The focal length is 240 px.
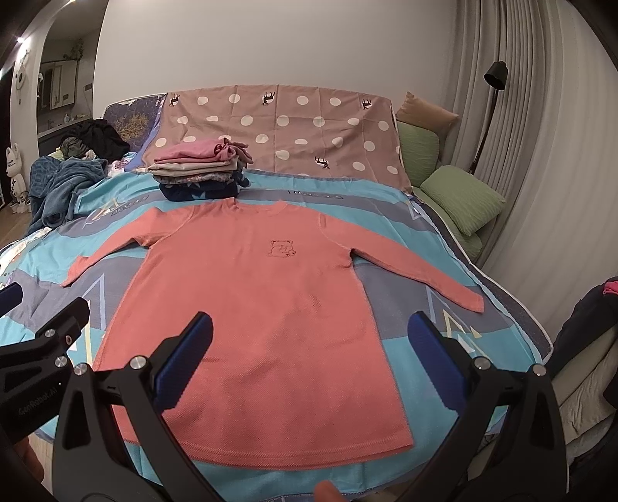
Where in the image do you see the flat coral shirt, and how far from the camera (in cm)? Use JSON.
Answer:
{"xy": [267, 309], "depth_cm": 28.8}

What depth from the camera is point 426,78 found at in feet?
3.92

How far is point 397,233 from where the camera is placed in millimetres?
566

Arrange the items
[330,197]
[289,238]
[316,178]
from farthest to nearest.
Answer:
[316,178] → [330,197] → [289,238]

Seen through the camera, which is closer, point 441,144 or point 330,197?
point 330,197

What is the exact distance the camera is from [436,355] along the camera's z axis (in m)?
0.08

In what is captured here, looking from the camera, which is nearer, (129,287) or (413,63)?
(129,287)

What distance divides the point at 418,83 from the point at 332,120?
2.494 feet

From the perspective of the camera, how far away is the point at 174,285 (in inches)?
11.56

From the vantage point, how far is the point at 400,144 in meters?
1.24

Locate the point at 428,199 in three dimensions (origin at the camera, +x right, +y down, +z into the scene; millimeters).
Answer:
(669, -256, 1193)

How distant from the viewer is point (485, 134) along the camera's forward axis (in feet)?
3.25

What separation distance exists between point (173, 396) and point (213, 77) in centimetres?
152.0

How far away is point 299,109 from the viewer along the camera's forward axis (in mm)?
1145

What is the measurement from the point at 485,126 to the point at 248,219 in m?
1.42

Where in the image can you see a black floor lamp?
(494, 73)

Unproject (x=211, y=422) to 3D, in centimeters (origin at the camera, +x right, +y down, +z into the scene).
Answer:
(-8.9, 16.2, 15.7)

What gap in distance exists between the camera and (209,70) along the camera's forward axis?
1.02 meters

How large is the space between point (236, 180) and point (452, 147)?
1439 millimetres
